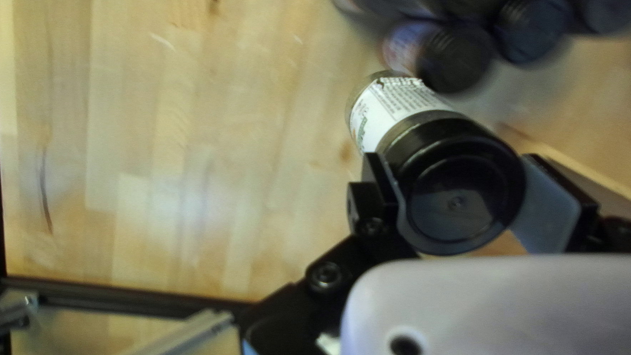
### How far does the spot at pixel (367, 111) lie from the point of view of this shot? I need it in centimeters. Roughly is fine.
20 cm.

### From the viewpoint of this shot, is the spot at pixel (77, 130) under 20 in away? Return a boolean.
True

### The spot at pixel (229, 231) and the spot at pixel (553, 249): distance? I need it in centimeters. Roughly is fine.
30 cm.

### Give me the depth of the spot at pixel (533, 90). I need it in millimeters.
355 mm.

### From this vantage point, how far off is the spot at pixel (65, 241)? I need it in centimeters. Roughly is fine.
37 cm.

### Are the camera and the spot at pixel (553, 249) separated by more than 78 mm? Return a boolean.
True

